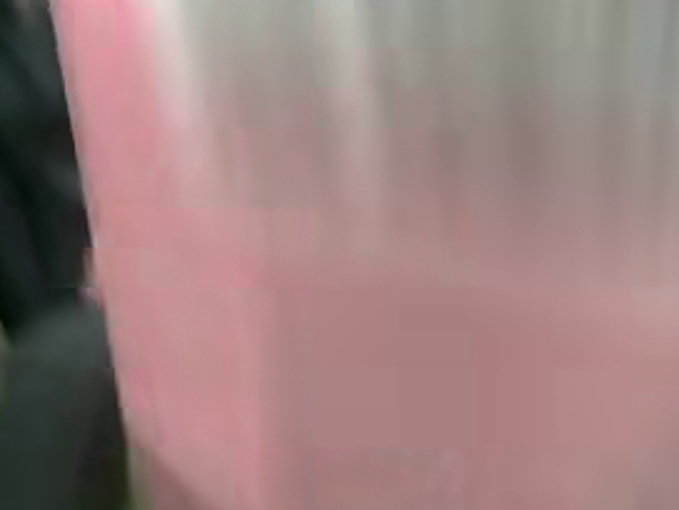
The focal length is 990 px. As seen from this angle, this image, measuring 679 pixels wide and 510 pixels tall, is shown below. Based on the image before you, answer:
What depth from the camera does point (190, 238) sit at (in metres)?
0.057

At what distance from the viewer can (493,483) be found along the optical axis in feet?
0.187

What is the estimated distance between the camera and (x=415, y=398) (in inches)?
2.20

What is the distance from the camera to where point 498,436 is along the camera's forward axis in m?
0.056

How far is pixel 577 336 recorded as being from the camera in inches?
2.12

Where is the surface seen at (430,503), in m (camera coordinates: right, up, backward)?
(0.005, -0.015, -0.058)

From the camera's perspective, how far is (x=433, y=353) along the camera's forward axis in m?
0.055

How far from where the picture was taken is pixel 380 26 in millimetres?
54

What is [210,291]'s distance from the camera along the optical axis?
0.058 m

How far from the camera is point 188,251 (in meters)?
0.058
